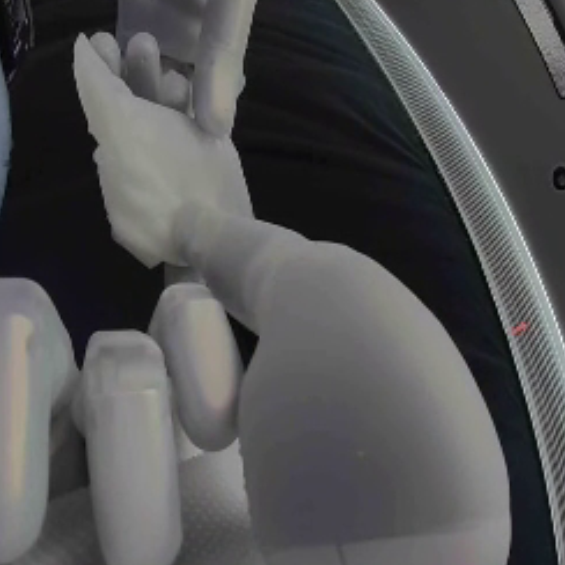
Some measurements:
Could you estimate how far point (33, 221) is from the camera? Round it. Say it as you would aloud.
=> Fifty-six centimetres
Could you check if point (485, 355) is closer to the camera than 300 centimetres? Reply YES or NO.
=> YES
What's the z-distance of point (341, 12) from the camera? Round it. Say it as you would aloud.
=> One hundred seventy-one centimetres
